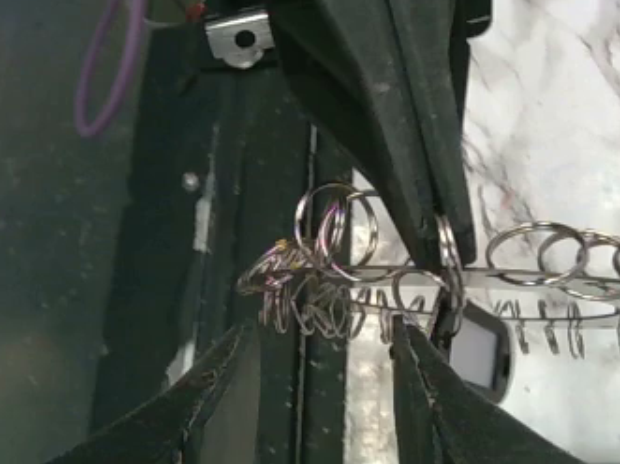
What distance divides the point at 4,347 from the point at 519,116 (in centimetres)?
35.0

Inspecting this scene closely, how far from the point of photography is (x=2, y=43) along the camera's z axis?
0.598 meters

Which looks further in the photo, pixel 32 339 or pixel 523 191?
pixel 32 339

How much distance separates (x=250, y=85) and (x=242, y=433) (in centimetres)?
40.0

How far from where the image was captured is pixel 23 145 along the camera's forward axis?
543 mm

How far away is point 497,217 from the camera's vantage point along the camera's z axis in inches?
16.07

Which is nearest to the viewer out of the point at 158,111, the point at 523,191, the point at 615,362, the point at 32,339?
the point at 615,362

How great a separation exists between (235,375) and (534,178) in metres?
0.328

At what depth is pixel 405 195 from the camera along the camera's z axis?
14.9 centimetres

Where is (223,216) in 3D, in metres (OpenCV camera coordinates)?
(-0.053, -0.010, 0.464)

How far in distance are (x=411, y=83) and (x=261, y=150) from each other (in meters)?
0.334

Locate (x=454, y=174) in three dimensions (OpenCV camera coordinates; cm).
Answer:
(2.9, -1.2, 14.9)

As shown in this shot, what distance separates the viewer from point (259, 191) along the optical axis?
1.526 ft

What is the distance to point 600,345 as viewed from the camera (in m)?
0.363

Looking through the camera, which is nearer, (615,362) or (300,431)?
(615,362)

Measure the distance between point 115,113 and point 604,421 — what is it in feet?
1.236

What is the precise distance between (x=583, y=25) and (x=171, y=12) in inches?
11.59

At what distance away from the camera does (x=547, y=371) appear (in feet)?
1.197

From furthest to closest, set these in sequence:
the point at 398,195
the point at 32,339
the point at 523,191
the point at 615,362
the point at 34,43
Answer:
the point at 34,43, the point at 32,339, the point at 523,191, the point at 615,362, the point at 398,195

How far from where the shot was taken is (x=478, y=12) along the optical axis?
20.1 centimetres

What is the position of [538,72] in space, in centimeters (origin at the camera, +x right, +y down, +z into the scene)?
(13.9, -9.7, 43.9)

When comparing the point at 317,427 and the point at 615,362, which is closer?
the point at 615,362

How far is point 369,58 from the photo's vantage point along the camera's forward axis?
14.8 centimetres
